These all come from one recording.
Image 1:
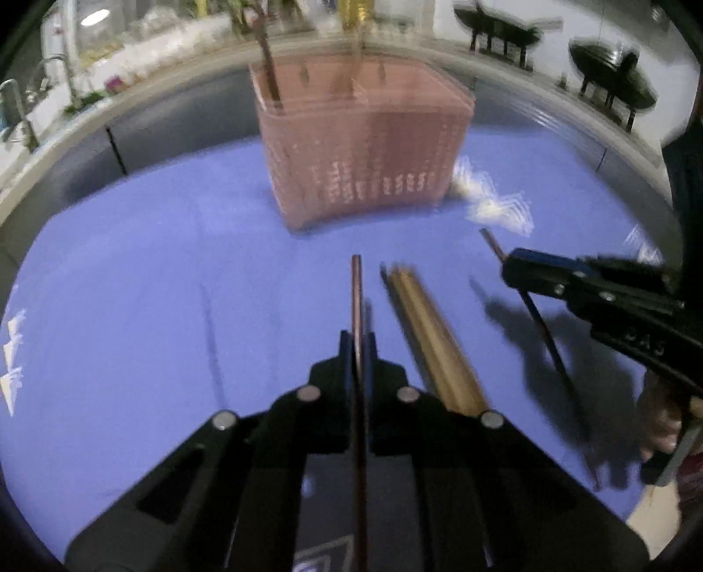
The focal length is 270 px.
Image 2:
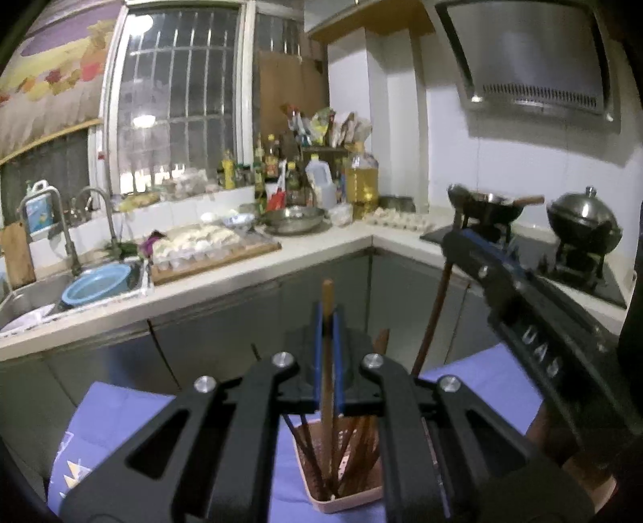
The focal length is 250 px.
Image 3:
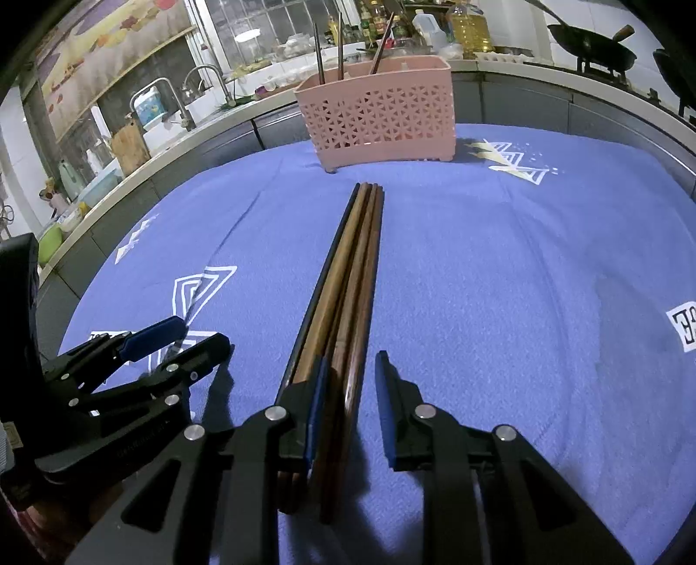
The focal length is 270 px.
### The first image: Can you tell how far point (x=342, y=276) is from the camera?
around 19.5 centimeters

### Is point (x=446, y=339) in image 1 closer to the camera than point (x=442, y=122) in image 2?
yes

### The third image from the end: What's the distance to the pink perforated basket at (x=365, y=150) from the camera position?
around 17.5 centimeters

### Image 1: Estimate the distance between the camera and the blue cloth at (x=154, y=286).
around 17.4 centimeters

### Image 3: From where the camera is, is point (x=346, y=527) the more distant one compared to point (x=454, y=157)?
no

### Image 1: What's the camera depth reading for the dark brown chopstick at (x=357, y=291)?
around 14.6 centimeters

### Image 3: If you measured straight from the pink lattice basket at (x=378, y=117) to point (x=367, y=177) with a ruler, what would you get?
around 6.7 centimeters

